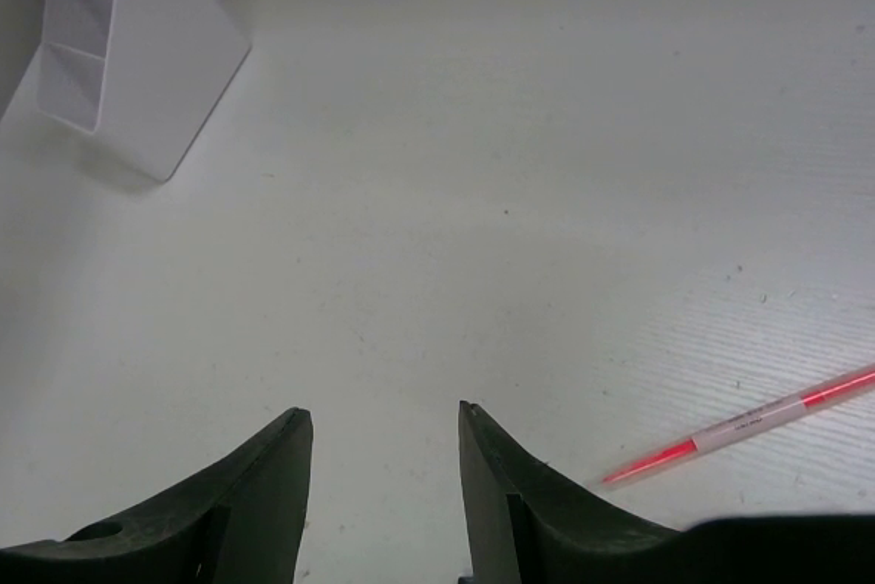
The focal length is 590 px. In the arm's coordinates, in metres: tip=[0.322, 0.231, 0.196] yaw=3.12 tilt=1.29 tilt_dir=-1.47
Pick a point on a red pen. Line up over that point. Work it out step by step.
Red pen: at (853, 383)
Where the gripper would land: (528, 498)
Offset right in the picture ~ 0.148 m
Offset up in the picture ~ 0.039 m
Picture right, in the arm's axes = (cos(yaw), sin(yaw)) = (cos(3.12), sin(3.12)) = (-1.000, 0.022)
Picture up, in the arm's axes = (-sin(yaw), cos(yaw)) = (-0.022, -1.000)
Move = offset right * picture right + offset up * picture up = 0.148 * (-1.000, 0.022) + 0.039 * (-0.022, -1.000) = (-0.149, -0.036) m
Goal = tip + move = (0.322, 0.231) + (-0.149, -0.036) = (0.173, 0.195) m
Distance to move = sqrt((-0.149)**2 + (-0.036)**2) = 0.153 m
Lined up already (within 0.02 m)? 0.153 >= 0.02, so no
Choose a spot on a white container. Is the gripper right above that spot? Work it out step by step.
White container: at (141, 58)
Where the gripper would land: (528, 498)
Offset right in the picture ~ -0.229 m
Offset up in the picture ~ 0.309 m
Picture right, in the arm's axes = (cos(yaw), sin(yaw)) = (cos(3.12), sin(3.12)) = (-1.000, 0.022)
Picture up, in the arm's axes = (-sin(yaw), cos(yaw)) = (-0.022, -1.000)
Move = offset right * picture right + offset up * picture up = -0.229 * (-1.000, 0.022) + 0.309 * (-0.022, -1.000) = (0.222, -0.314) m
Goal = tip + move = (0.322, 0.231) + (0.222, -0.314) = (0.544, -0.083) m
Distance to move = sqrt(0.222**2 + (-0.314)**2) = 0.385 m
Lined up (within 0.02 m)? 0.385 >= 0.02, so no
